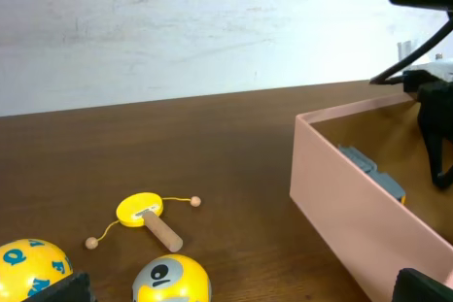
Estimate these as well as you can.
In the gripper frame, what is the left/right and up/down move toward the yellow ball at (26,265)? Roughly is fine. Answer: 16 centimeters left and 8 centimeters down.
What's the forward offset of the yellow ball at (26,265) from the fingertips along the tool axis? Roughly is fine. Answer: 10 centimeters.
